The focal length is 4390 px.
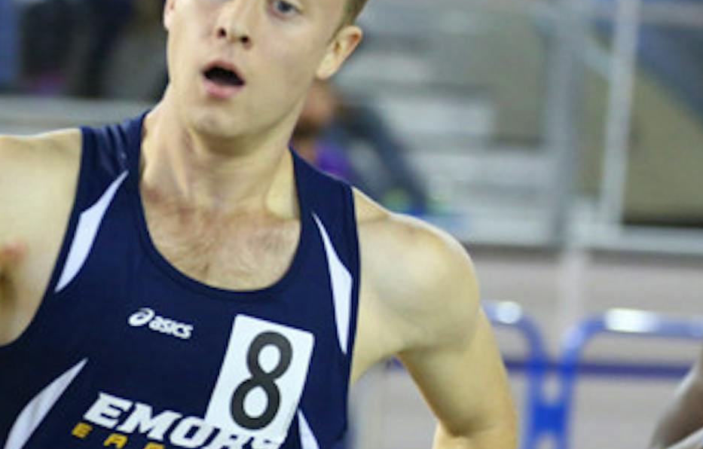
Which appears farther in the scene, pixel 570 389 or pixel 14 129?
pixel 14 129

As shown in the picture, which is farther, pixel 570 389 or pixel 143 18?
pixel 143 18

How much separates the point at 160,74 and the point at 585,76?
8.32 ft

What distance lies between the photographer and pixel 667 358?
22.9 m

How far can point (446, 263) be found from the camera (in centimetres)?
732

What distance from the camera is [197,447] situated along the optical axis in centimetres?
663

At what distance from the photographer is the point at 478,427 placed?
7.61 meters

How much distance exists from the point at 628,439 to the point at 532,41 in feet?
9.20

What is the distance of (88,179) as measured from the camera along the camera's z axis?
265 inches

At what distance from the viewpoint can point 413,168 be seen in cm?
2086

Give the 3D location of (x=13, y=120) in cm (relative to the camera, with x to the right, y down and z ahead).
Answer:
(-152, -47, 1980)

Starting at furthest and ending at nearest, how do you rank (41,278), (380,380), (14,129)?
(14,129) → (380,380) → (41,278)

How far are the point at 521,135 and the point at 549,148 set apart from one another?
150mm

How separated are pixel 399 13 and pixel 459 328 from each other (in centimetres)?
1358

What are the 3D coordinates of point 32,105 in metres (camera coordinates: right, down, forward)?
(-1.44, -0.54, 19.87)

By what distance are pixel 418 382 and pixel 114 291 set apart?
120cm

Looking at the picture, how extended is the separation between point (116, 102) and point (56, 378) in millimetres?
13442

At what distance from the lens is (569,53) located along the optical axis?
2113 centimetres

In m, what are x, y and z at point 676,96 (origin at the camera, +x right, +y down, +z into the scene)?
(1.55, -0.61, 21.06)

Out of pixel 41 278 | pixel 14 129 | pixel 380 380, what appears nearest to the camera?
pixel 41 278

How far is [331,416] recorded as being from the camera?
6913mm

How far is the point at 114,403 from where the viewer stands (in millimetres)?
6512

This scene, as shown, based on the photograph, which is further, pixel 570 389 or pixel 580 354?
pixel 580 354
